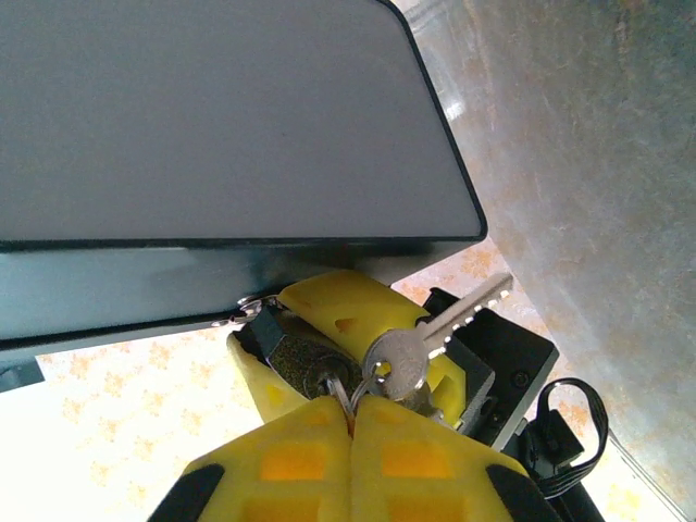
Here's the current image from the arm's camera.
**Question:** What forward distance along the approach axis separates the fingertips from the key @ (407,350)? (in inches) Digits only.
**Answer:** 0.8

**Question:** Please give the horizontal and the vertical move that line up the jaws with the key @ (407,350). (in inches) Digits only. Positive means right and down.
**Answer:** [0.5, -0.1]

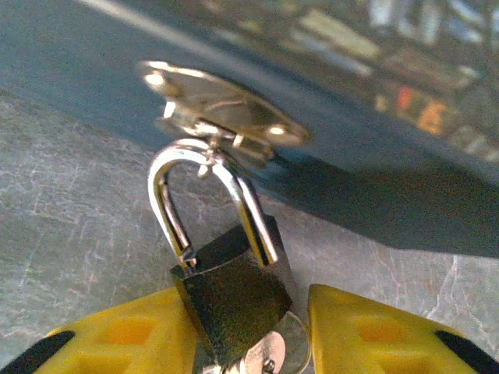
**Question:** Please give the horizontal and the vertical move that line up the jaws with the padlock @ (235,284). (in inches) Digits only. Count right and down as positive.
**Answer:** [-0.2, -0.7]

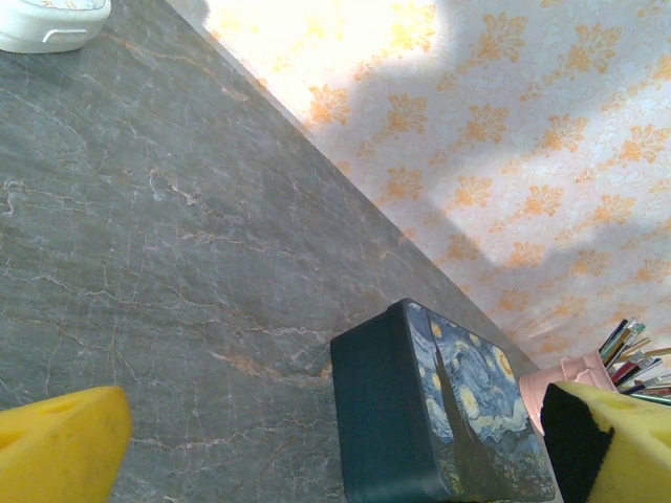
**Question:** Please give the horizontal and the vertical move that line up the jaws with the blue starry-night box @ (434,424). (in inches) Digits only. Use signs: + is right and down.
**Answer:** [2.4, 5.2]

